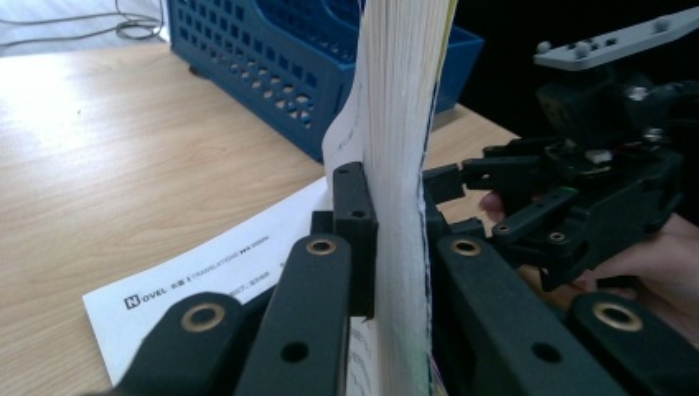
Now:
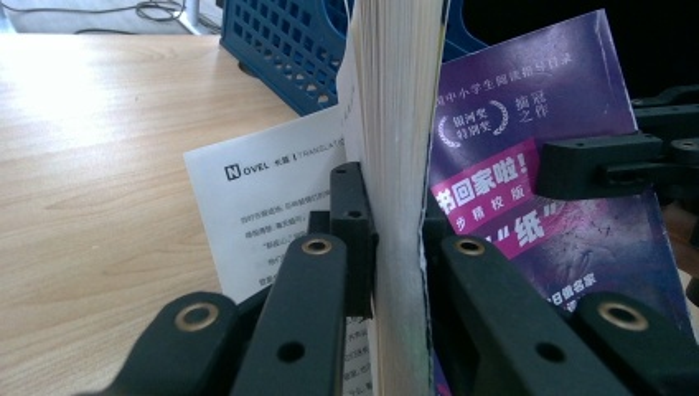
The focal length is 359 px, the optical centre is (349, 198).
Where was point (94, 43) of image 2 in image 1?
[38, 62]
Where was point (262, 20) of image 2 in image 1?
[203, 21]
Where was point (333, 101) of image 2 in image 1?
[277, 95]
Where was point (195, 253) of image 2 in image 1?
[129, 254]
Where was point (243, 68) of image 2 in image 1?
[194, 72]
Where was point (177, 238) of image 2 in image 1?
[111, 241]
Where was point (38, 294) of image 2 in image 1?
out of view
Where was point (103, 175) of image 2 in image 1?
[38, 188]
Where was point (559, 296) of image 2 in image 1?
hidden
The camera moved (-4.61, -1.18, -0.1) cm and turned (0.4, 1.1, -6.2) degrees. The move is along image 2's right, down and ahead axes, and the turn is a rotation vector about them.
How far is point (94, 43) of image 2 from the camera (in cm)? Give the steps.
Match in image 1: (38, 62)
Lens distortion: small
Without the rotation = (38, 62) rotated by (-0.4, -1.1, 6.2) degrees = (43, 29)
Disparity in x = 43 - 94 = -51 px
Pixels from centre = 43 - 349 = -306 px
Depth = (focal length * move right - pixels from centre * move ahead) / disparity = (359 * (-4.61) - (-306) * (-0.1)) / (-51) = (-1654.99 - 30.6) / (-51) = -1685.59 / (-51) = 33.1 cm
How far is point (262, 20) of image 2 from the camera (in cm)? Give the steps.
Match in image 1: (203, 21)
Lens distortion: small
Without the rotation = (203, 21) rotated by (-0.4, -1.1, 6.2) degrees = (215, 8)
Disparity in x = 215 - 262 = -47 px
Pixels from centre = 215 - 349 = -134 px
Depth = (focal length * move right - pixels from centre * move ahead) / disparity = (359 * (-4.61) - (-134) * (-0.1)) / (-47) = (-1654.99 - 13.4) / (-47) = -1668.39 / (-47) = 35.5 cm
